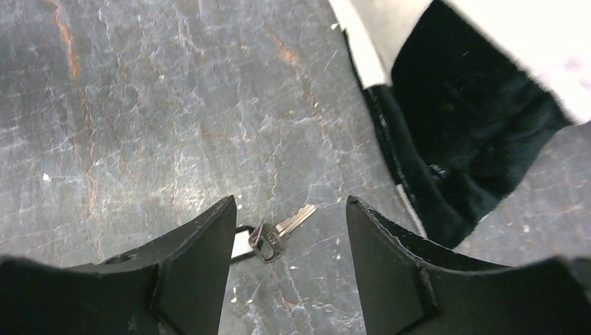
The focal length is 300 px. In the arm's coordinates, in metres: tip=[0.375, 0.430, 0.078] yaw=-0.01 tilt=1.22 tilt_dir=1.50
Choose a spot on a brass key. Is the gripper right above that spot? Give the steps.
Brass key: at (267, 237)
Going straight down, the gripper lands at: (276, 222)
Offset right in the image: about -0.006 m
Offset up in the image: about -0.010 m
Image right, in the arm's axes = (cos(yaw), sin(yaw)) = (cos(-0.01), sin(-0.01)) = (1.000, -0.010)
Image up, in the arm's axes = (-sin(yaw), cos(yaw)) = (0.010, 1.000)
Move = offset right * image right + offset up * image up = -0.006 * (1.000, -0.010) + (-0.010) * (0.010, 1.000) = (-0.006, -0.010) m
Goal = tip + move = (0.375, 0.430) + (-0.006, -0.010) = (0.369, 0.420) m
Length of the move = sqrt((-0.006)^2 + (-0.010)^2) = 0.012 m
Lined up (within 0.02 m)? 0.012 < 0.02, so yes
